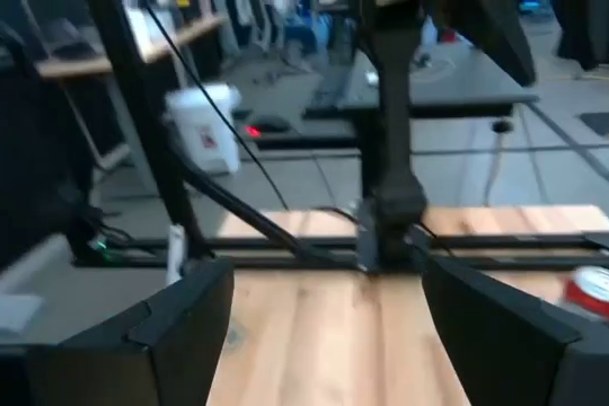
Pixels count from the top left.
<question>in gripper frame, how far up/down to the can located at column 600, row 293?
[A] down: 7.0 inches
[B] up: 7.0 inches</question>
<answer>[A] down: 7.0 inches</answer>
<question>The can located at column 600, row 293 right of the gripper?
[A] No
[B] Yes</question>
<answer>[B] Yes</answer>
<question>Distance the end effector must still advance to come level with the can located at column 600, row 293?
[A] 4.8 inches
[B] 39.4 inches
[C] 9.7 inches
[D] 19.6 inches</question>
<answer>[C] 9.7 inches</answer>
